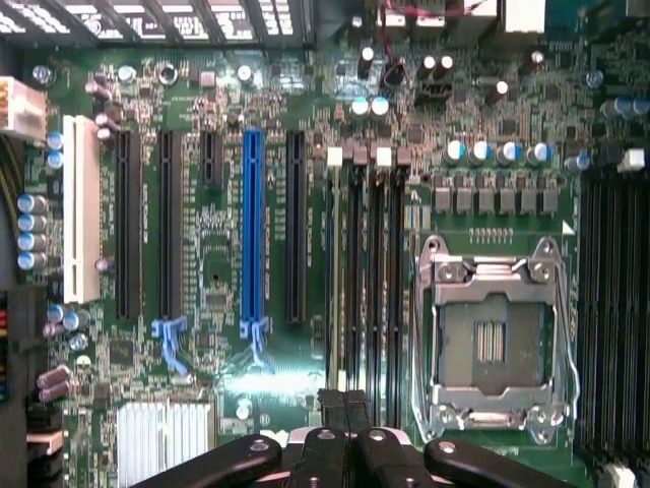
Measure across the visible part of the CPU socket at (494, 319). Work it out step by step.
Real size: about 8.4 cm
Opposite edges: (493, 428), (496, 256)
Size in the image = sqrt((496 - 493)^2 + (428 - 256)^2) = 172 px
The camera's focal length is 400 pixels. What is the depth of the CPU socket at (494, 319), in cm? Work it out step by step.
Depth = focal length * real size / size in the image = 400 * 8.4 / 172 = 19.5 cm
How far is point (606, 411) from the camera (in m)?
0.197
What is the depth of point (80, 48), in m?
0.196
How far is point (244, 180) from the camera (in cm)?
19.1
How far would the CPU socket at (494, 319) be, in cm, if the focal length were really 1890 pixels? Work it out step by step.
Depth = focal length * real size / size in the image = 1890 * 8.4 / 172 = 92.3 cm
